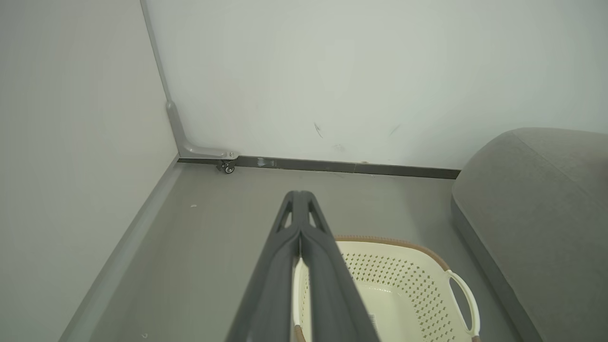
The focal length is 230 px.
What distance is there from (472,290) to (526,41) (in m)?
0.697

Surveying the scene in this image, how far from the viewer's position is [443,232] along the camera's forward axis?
704 millimetres

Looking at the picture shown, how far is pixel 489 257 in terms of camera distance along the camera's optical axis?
1.758 feet

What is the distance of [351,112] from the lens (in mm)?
772

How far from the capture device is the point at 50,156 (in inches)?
14.45

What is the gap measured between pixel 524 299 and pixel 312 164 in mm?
669

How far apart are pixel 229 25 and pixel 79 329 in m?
0.772

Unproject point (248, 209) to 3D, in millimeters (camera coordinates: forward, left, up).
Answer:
(737, 177, -144)

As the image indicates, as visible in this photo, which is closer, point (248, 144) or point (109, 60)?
point (109, 60)

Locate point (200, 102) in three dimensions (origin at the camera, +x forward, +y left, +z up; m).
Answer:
(0.756, 0.338, 0.201)

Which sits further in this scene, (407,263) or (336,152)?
(336,152)

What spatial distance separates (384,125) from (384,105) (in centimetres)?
7.1

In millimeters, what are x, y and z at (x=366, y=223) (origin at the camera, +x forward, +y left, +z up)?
(716, -193, -184)

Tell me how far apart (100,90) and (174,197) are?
38.9 cm

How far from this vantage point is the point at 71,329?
0.407m

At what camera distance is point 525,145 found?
0.492 m

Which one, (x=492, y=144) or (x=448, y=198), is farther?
(x=448, y=198)

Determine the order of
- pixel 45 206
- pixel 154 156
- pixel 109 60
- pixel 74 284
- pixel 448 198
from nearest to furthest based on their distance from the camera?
1. pixel 45 206
2. pixel 74 284
3. pixel 109 60
4. pixel 154 156
5. pixel 448 198

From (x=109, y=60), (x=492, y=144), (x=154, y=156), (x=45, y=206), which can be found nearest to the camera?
(x=45, y=206)

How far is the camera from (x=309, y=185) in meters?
0.837

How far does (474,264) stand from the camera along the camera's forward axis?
61.7cm

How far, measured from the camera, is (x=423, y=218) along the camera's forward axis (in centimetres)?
74.3

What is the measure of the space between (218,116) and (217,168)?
19.2cm
